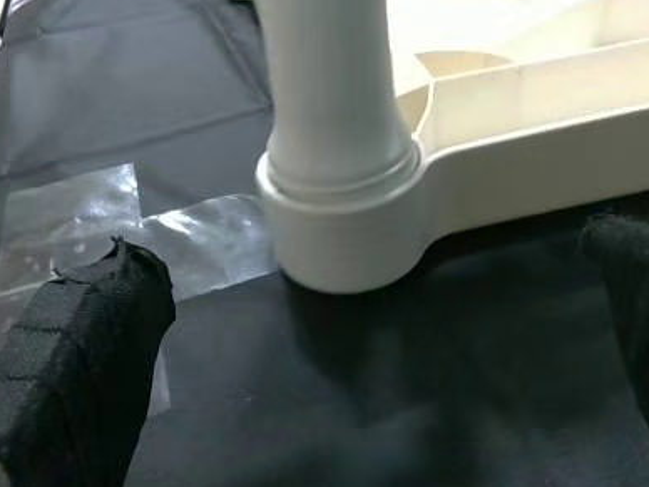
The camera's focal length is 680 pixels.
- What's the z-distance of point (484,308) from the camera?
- About 21.8 centimeters
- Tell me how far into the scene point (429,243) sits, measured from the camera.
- About 23.6 centimeters
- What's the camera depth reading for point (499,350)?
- About 20.4 centimeters
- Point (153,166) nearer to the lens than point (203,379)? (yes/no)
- No
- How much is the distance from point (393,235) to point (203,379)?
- About 7.4 centimeters
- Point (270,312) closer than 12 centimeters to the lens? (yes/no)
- No
